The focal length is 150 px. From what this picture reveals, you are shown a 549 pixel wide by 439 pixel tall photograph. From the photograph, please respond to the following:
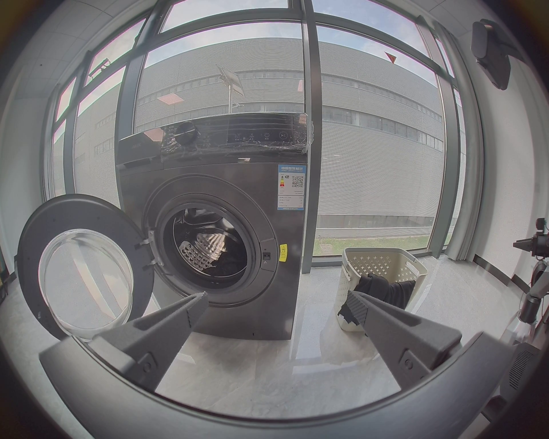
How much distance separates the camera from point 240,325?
20.05 inches

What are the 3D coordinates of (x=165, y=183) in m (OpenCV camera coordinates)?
(-0.298, -0.099, 0.349)

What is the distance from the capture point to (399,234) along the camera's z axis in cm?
111.4

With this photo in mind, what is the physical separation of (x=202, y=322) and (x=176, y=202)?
1.673ft

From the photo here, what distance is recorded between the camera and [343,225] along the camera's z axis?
1.087 m

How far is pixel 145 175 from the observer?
339 mm

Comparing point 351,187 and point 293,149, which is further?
point 351,187

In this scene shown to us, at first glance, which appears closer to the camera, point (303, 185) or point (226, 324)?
point (303, 185)

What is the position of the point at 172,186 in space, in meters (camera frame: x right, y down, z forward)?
(-0.277, -0.090, 0.354)

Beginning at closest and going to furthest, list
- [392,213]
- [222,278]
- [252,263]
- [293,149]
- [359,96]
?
1. [293,149]
2. [252,263]
3. [222,278]
4. [359,96]
5. [392,213]

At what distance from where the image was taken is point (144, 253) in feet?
1.217

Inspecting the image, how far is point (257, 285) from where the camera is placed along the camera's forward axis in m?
0.449

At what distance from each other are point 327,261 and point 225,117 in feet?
3.692

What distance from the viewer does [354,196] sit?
1012 mm

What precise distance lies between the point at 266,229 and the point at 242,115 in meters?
0.293

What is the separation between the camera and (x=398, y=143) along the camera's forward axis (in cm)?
87.5

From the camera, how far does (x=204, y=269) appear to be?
1.799 feet

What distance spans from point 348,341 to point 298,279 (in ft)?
1.560

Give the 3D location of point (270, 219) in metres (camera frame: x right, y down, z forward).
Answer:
(-0.009, 0.001, 0.378)

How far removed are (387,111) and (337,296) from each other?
134.1 centimetres

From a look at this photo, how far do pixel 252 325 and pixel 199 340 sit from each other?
0.962ft

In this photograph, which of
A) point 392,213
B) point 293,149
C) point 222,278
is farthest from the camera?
point 392,213

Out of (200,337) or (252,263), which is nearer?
(252,263)
